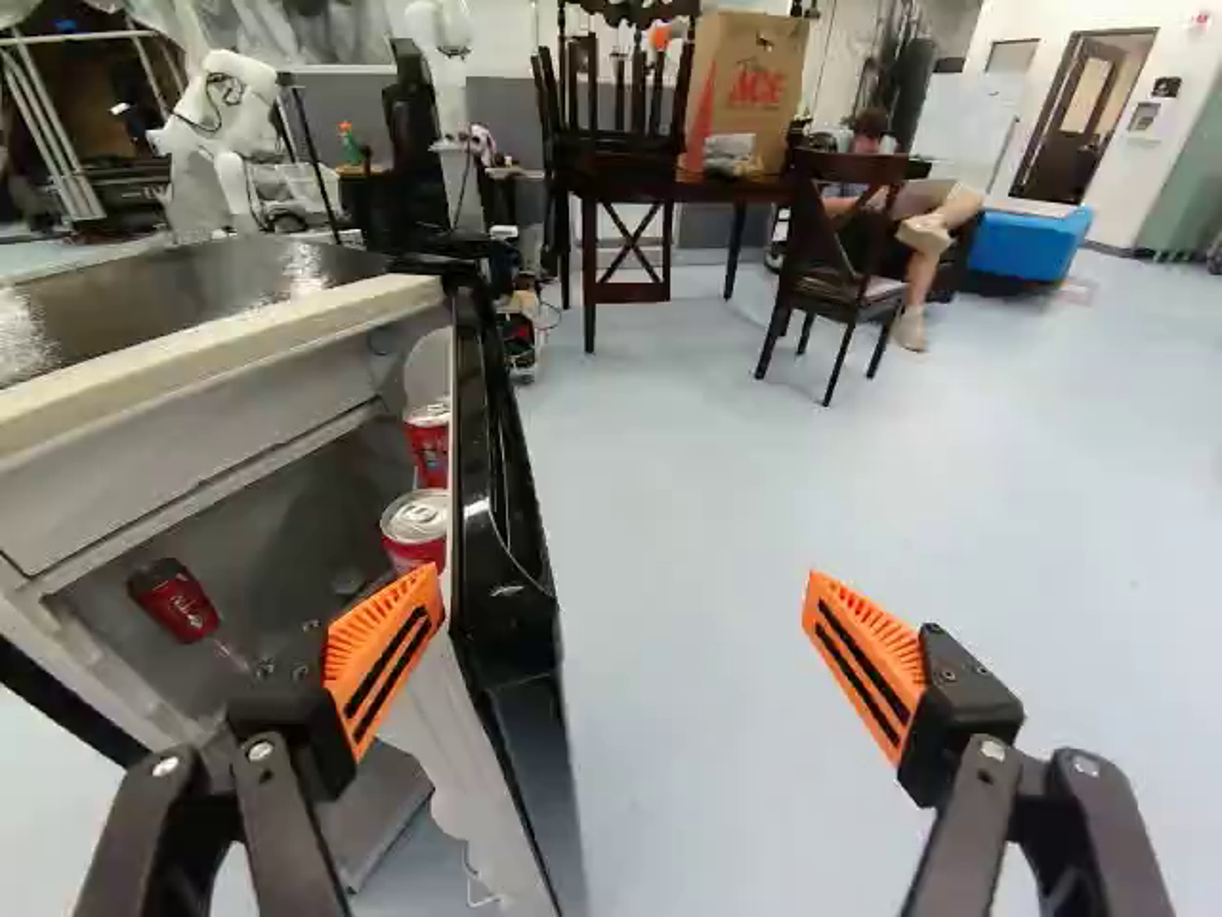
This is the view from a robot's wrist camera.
Checking: how far is the red can @ (163, 587) from my camera right now?
51.5 centimeters.
